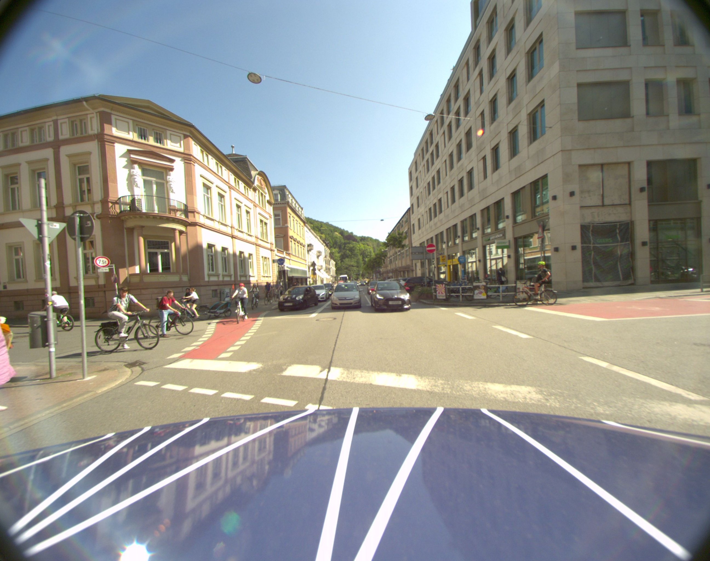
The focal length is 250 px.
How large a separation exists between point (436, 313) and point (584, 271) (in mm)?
11786

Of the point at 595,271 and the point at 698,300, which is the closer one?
the point at 698,300

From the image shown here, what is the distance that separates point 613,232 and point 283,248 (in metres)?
37.3

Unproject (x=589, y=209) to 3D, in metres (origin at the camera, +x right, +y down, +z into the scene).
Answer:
(14.58, -4.57, 15.57)

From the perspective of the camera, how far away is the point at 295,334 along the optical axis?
26.4 ft

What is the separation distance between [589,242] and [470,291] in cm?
880

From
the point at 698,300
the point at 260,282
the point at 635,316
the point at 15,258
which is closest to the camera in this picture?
the point at 635,316

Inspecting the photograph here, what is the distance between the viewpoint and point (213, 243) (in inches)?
727

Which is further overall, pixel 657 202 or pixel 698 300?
pixel 657 202

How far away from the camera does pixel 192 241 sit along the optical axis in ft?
53.4

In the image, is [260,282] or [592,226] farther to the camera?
[260,282]

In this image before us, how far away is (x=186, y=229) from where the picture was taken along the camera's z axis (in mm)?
16085

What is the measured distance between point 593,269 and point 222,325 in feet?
70.3

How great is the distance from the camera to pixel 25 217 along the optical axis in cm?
1482

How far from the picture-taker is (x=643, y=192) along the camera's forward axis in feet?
50.1

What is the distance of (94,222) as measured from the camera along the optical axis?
14.0 m

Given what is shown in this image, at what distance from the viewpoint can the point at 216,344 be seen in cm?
755

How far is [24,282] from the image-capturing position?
1499 cm

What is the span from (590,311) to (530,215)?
11.2 metres

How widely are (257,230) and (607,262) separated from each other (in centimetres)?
2930

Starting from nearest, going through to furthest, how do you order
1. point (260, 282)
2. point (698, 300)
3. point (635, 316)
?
point (635, 316)
point (698, 300)
point (260, 282)

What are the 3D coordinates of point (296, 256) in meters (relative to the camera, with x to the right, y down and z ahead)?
(-10.64, -4.76, 44.56)

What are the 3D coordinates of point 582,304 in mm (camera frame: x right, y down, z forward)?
(10472, 983, 11559)
